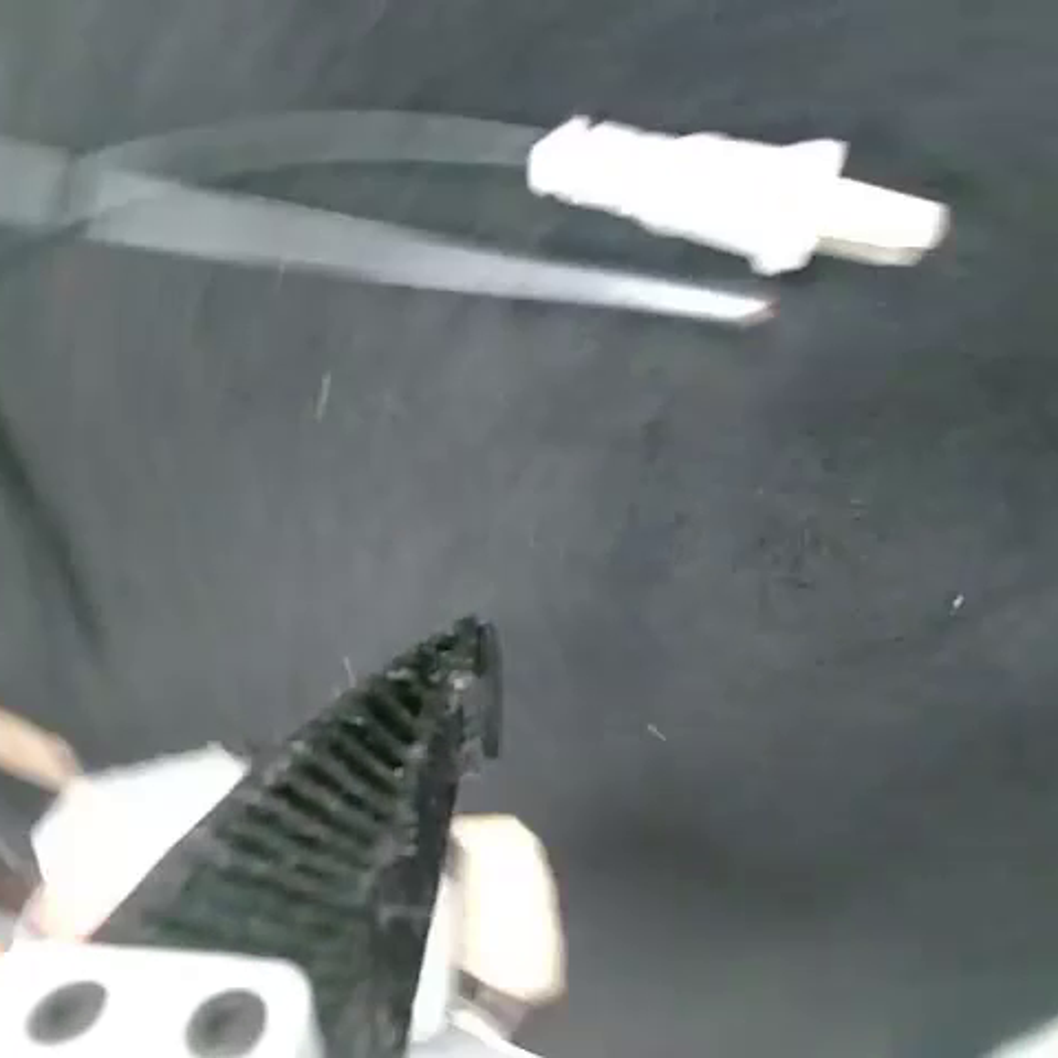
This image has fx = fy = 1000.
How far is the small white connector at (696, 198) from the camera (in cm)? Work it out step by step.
True span ≈ 6.3 cm
Endpoints: (528, 183), (945, 221)
Span in pixels = √((945 − 528)² + (221 − 183)²) = 419 px
Distance = focal length × true span ÷ span in pixels = 1000 × 6.3 ÷ 419 = 15.0 cm
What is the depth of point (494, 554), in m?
0.190
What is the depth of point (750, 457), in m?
0.175
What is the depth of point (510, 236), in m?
0.158
